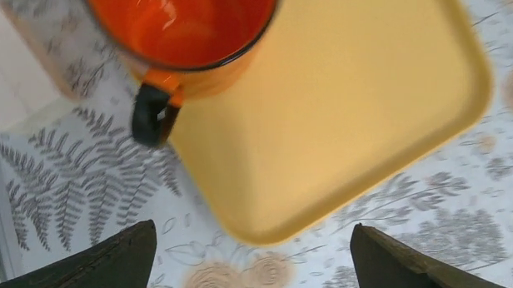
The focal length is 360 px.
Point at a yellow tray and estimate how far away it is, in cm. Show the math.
Position in the image: (364, 86)
Opposite edges: (190, 172), (461, 6)
Apparent size = sqrt((461 - 190)^2 + (172 - 6)^2) = 318 px
Actual size ≈ 22.2 cm
Distance = focal length * actual size / apparent size = 360 * 22.2 / 318 = 25.1 cm
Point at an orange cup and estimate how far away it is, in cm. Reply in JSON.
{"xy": [185, 30], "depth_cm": 23.0}
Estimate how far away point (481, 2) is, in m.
0.263
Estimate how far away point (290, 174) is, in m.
0.250
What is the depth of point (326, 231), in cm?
25.9
